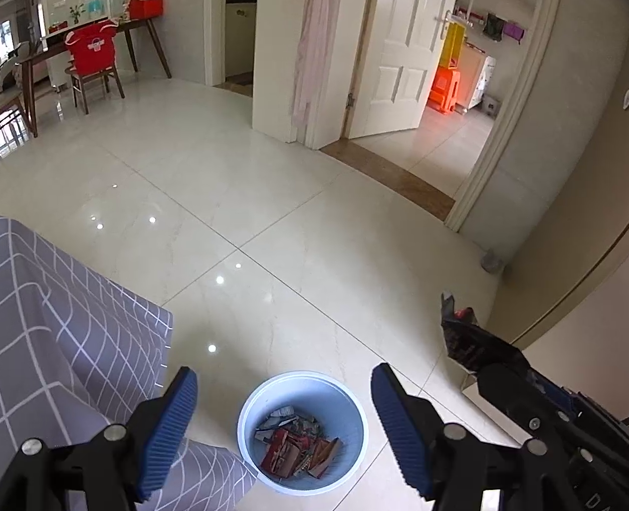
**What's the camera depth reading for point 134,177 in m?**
1.32

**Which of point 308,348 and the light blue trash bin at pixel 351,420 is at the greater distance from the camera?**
point 308,348

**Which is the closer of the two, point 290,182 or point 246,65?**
point 290,182

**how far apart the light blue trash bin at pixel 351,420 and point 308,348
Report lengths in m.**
0.34

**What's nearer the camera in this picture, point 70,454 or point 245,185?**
point 70,454

